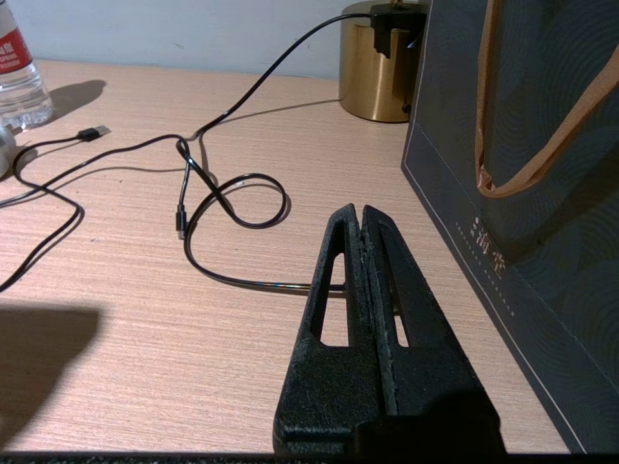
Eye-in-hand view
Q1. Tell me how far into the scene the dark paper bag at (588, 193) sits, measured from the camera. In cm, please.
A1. ~18.6 centimetres

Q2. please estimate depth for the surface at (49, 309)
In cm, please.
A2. ~29.3 centimetres

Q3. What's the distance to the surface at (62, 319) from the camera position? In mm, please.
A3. ~287 millimetres

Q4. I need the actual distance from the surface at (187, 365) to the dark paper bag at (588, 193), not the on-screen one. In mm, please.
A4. ~239 millimetres

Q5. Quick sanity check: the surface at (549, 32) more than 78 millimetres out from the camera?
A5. Yes

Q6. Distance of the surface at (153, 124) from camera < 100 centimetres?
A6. Yes

